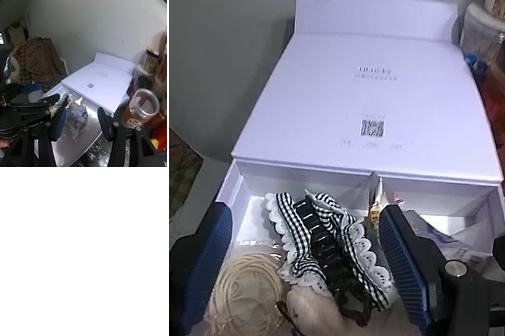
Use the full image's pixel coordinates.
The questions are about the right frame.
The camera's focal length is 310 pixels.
Measured from the camera, the white box located at column 364, row 101 is 28 cm away.
Between the spot at pixel column 432, row 251 and the spot at pixel column 222, row 54, the one that comes first in depth is the spot at pixel column 432, row 251.
The scene depth at the spot at pixel column 239, row 100 is 60 cm.
In the real scene, the spot at pixel column 222, row 54 and the white box located at column 364, row 101 are separated by 36 cm, point to point.
